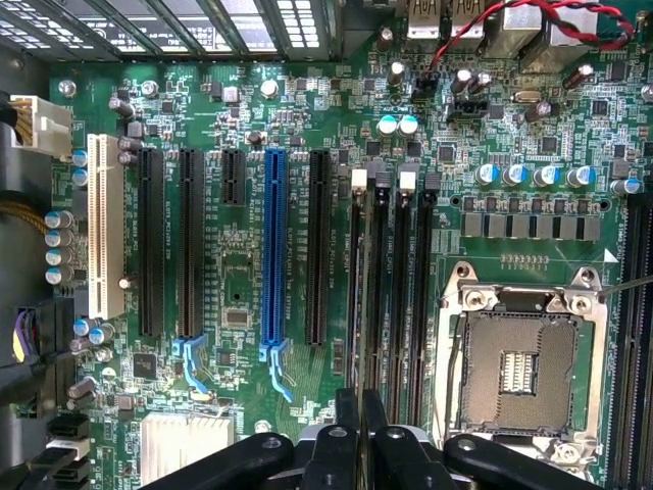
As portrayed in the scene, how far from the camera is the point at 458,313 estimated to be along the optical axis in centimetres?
18.8

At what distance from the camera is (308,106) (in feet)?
0.621

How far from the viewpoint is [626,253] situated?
7.14 inches

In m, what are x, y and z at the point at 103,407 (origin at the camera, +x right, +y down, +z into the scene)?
(-0.115, 0.082, 0.206)

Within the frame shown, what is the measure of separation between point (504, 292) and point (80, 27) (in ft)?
0.711

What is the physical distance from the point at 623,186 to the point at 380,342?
0.128 meters

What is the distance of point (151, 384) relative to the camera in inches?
8.04

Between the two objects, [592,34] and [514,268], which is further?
[514,268]

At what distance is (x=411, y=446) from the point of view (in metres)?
0.095

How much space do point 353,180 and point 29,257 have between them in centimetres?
16.2

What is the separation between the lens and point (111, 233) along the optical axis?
0.620 ft

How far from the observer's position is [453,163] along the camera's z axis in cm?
18.6

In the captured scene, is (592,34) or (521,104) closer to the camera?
(592,34)

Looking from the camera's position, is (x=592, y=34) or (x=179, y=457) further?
(x=179, y=457)

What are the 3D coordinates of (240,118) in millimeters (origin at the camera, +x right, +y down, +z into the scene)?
(-41, -63, 192)

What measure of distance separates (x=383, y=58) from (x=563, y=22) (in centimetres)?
7.3

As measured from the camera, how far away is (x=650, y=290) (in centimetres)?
18.0
